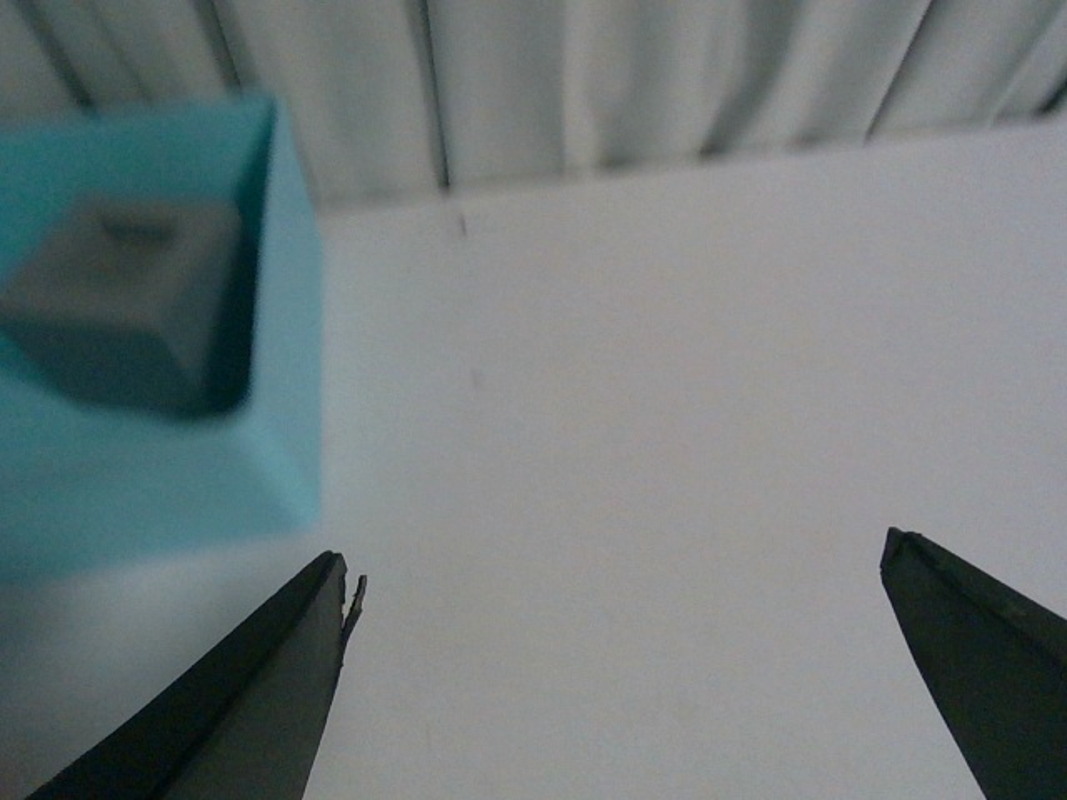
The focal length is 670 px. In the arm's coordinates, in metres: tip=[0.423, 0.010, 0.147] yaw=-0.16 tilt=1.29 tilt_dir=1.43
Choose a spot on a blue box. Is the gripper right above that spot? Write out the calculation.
Blue box: pixel (250, 470)
Spot straight below the gripper: below the picture
Gap right in the picture ≈ -0.143 m
Gap up in the picture ≈ 0.129 m
Picture right, in the arm's axes = (cos(yaw), sin(yaw)) = (cos(-0.16), sin(-0.16)) = (0.987, -0.159)
Picture up, in the arm's axes = (-sin(yaw), cos(yaw)) = (0.159, 0.987)
Move = gap right × picture right + gap up × picture up = -0.143 × (0.987, -0.159) + 0.129 × (0.159, 0.987) = (-0.121, 0.150) m
New position = tip + move = (0.423, 0.010) + (-0.121, 0.150) = (0.302, 0.160) m
Length of the move = √((-0.121)² + 0.150²) = 0.193 m
Lined up (within 0.02 m)? 0.193 ≥ 0.02, so no
